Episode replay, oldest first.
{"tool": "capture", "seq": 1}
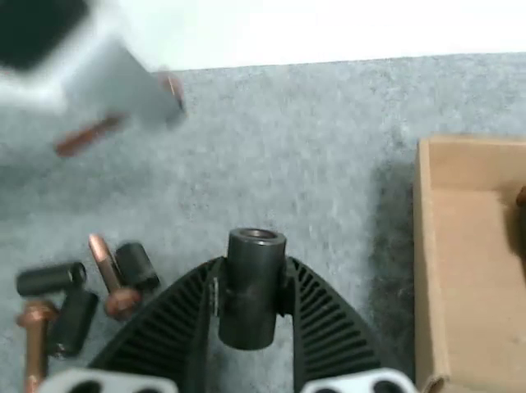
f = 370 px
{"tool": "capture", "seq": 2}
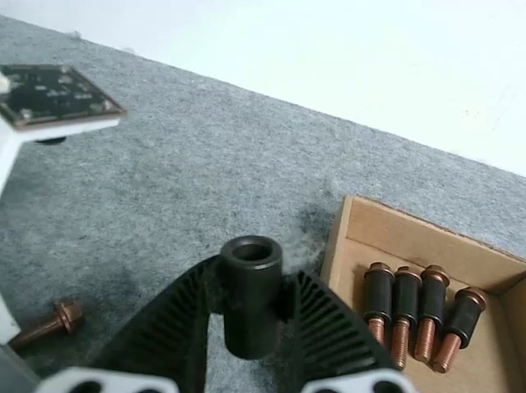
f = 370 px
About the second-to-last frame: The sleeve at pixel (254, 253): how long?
40 millimeters
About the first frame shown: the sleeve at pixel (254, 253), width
17 millimeters
